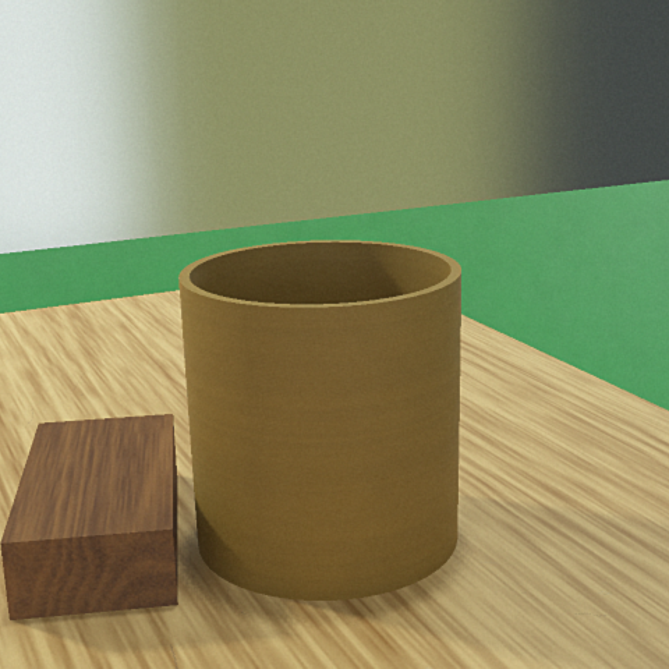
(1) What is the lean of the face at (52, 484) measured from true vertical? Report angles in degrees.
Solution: 90
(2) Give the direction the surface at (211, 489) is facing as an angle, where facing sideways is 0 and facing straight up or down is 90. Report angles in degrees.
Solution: 1
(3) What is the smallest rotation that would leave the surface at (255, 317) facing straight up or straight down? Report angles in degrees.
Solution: 90
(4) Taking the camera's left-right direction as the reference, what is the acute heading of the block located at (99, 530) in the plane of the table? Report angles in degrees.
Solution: 82
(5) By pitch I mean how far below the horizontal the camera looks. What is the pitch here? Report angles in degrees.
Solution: 17
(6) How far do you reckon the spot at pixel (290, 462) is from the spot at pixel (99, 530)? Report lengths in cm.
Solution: 6
